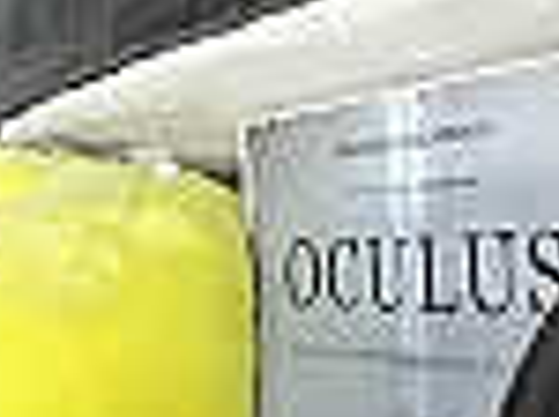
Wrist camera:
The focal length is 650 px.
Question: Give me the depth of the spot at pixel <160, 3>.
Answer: 0.958 m.

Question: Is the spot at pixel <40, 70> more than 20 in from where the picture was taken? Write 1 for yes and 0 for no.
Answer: 1

